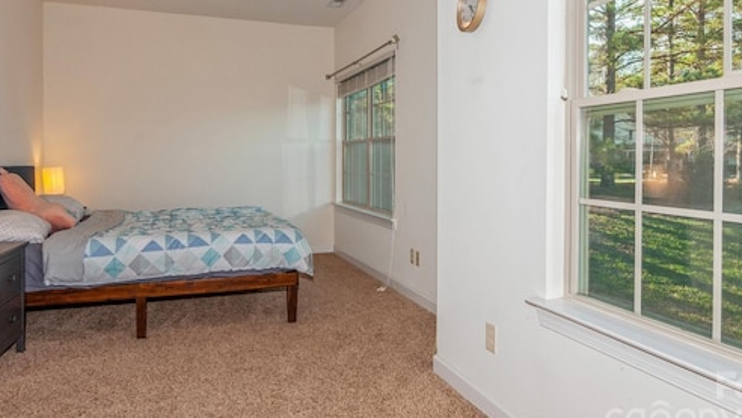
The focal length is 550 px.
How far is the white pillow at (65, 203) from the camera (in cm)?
442.2
